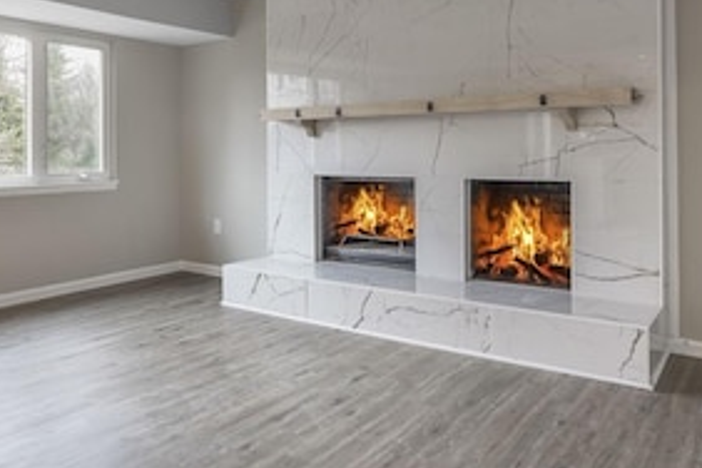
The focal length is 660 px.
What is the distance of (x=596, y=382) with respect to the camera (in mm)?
3540

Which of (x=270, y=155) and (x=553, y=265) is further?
(x=270, y=155)

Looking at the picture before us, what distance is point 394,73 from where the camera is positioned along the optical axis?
454 centimetres

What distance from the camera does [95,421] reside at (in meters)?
2.78

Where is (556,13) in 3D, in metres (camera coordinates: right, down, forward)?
(1.19, -1.32, 3.96)

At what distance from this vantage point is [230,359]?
3656 millimetres

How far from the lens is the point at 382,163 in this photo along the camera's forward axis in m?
4.68

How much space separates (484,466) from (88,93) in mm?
4192

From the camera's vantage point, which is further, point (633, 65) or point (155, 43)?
point (155, 43)

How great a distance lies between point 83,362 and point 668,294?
3235 millimetres

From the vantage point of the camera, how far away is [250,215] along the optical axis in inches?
222

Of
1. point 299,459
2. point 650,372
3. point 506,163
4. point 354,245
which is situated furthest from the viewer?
point 354,245

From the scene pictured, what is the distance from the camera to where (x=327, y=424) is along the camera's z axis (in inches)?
114

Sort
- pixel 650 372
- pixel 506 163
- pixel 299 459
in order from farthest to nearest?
1. pixel 506 163
2. pixel 650 372
3. pixel 299 459

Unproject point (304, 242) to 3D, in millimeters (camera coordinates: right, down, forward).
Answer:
(-384, 46, 5069)

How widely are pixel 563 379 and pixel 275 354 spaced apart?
1484mm

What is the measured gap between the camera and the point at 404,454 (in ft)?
8.80

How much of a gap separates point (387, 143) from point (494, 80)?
33.5 inches

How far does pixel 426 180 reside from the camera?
4.50 meters

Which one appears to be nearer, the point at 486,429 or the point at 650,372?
the point at 486,429

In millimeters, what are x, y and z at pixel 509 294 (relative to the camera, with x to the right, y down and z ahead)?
(882, 325, 4069)

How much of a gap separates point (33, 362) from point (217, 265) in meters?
2.54

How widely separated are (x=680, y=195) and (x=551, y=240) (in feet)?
2.42
